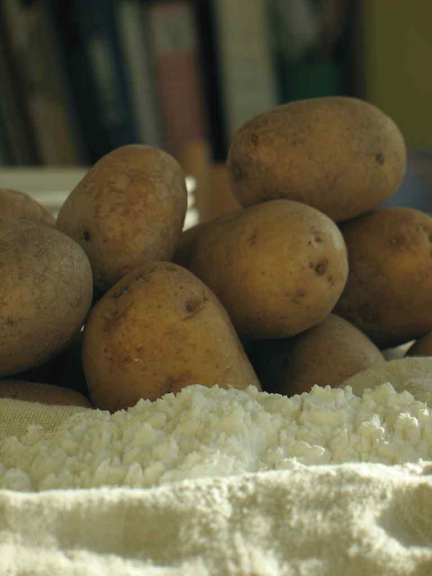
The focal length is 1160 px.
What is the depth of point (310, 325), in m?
0.527
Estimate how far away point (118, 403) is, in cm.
48.3
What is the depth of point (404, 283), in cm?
56.8
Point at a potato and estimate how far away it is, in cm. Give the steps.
Position in the image: (318, 155)
Endpoints: (229, 157), (405, 155)
Size in the image = √((405 - 229)² + (157 - 155)²) = 176 px
Real size ≈ 8.5 cm
Distance from the camera = focal length · real size / size in the image = 1160 · 8.5 / 176 = 56.0 cm
